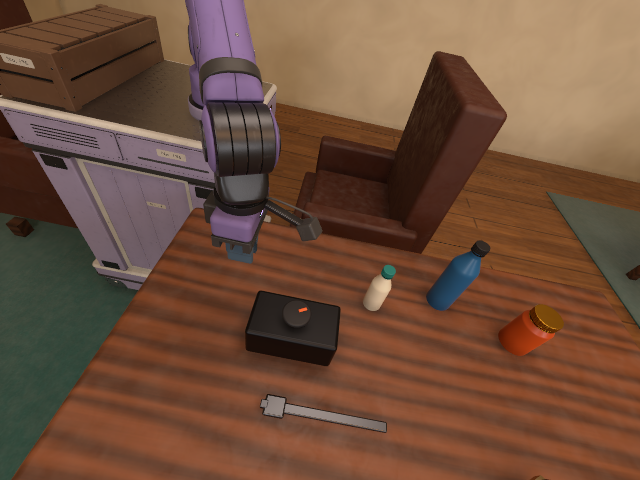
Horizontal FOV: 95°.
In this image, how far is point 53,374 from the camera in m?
1.205

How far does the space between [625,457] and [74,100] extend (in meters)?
1.573

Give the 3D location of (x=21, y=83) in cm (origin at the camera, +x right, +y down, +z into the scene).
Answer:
(-81.9, -43.0, 81.3)

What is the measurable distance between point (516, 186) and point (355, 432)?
10.394 feet

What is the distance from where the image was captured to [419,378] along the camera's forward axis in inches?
25.14

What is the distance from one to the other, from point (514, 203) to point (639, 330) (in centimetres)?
125.2

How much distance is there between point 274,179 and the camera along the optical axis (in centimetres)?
236.7

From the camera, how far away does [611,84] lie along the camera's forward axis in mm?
2832

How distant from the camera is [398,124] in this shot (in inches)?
132.12

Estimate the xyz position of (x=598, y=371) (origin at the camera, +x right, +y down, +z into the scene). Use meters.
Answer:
(0.680, 0.321, 0.723)

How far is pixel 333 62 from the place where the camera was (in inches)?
118.06

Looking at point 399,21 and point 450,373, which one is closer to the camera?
point 450,373

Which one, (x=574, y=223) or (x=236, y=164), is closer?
(x=236, y=164)

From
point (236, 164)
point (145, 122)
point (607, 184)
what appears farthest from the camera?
point (607, 184)

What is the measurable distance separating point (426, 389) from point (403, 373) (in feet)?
0.177

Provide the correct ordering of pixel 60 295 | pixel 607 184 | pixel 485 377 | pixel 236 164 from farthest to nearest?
pixel 607 184 > pixel 60 295 > pixel 485 377 > pixel 236 164

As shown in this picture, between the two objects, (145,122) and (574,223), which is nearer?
(145,122)

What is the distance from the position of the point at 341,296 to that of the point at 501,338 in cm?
40.3

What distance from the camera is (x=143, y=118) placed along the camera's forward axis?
0.889 meters

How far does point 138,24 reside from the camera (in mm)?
1029

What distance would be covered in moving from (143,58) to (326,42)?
230.4cm

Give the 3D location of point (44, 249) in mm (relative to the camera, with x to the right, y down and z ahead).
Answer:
(-1475, 51, 1586)

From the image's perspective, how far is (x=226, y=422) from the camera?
52.7 centimetres
